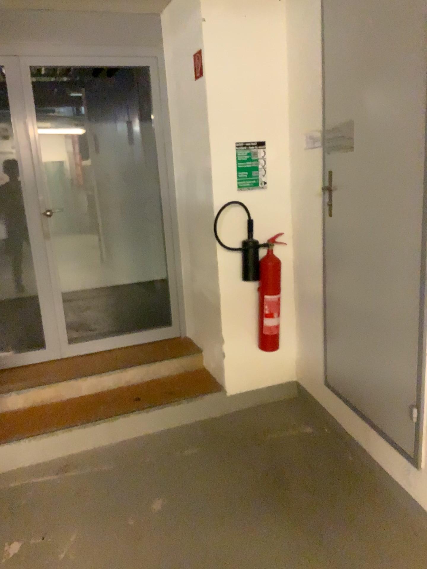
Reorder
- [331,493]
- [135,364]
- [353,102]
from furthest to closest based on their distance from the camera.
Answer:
[135,364] > [331,493] > [353,102]

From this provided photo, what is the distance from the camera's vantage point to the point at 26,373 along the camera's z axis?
3.20 m

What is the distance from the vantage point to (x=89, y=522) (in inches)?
86.4

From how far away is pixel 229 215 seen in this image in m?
2.86

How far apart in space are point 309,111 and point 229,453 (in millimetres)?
1968

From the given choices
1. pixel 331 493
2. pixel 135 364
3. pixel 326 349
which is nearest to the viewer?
pixel 331 493

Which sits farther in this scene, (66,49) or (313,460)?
(66,49)

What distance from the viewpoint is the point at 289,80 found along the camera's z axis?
2754mm

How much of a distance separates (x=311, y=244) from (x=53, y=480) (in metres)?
1.92

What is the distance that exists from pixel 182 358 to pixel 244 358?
57 cm

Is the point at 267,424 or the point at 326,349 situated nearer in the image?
the point at 326,349

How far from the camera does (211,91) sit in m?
2.71

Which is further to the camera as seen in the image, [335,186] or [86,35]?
[86,35]

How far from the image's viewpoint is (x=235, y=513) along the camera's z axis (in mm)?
2188

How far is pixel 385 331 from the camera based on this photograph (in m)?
2.07

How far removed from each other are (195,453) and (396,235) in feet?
5.28

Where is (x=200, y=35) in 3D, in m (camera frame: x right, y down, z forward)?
(-0.07, -1.36, 2.68)

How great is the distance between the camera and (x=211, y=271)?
122 inches

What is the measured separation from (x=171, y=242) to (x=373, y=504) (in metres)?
2.15

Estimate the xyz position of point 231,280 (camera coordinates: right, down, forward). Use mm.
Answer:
(116, 11, 2943)

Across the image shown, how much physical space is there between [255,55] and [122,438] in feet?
7.75

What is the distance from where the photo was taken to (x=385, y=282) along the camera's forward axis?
203 centimetres

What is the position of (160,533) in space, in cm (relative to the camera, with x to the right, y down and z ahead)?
(-23, 112, 210)
